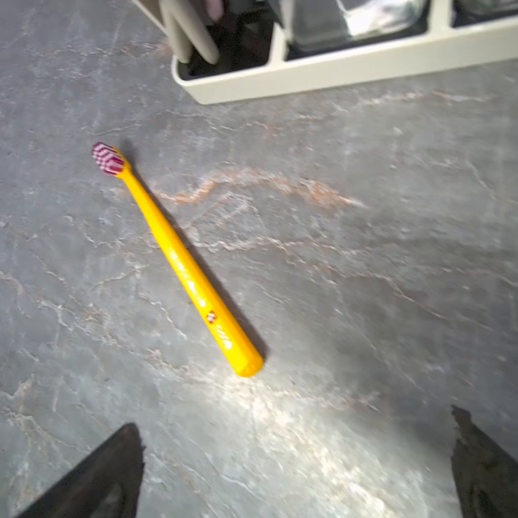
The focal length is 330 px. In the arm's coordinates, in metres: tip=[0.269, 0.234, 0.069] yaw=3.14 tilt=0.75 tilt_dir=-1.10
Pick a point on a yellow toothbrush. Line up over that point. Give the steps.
Yellow toothbrush: pixel (245, 360)
Going straight down, the gripper lands at: (346, 404)
Gap right in the picture ≈ -0.047 m
Gap up in the picture ≈ 0.017 m
Picture right, in the arm's axes = (cos(yaw), sin(yaw)) = (cos(3.14), sin(3.14)) = (-1.000, 0.002)
Picture up, in the arm's axes = (-sin(yaw), cos(yaw)) = (-0.002, -1.000)
Move = gap right × picture right + gap up × picture up = -0.047 × (-1.000, 0.002) + 0.017 × (-0.002, -1.000) = (0.047, -0.017) m
Goal = tip + move = (0.269, 0.234) + (0.047, -0.017) = (0.316, 0.217) m
Length of the move = √(0.047² + (-0.017)²) = 0.050 m
Lined up before moving (within 0.02 m)? 0.050 ≥ 0.02, so no
